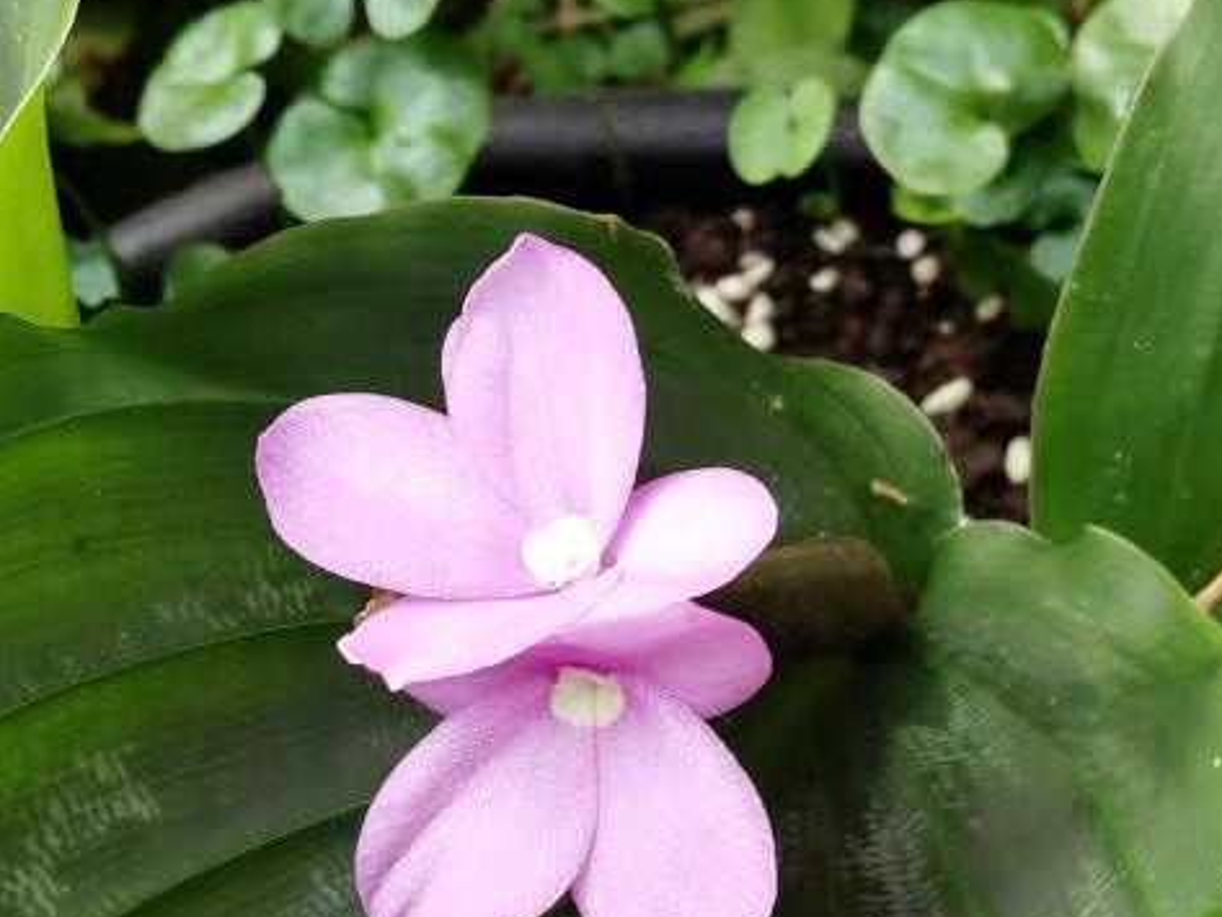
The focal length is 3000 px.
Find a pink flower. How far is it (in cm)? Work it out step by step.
Position in the image: (505, 484)
Endpoints: (277, 530), (753, 479)
Span in pixels = sqrt((753 - 277)^2 + (530 - 479)^2) = 479 px
Physical span ≈ 4.4 cm
Depth = focal length * physical span / span in pixels = 3000 * 4.4 / 479 = 27.6 cm
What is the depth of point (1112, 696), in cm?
29.9
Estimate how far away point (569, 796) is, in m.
0.279
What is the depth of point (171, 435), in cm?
28.9
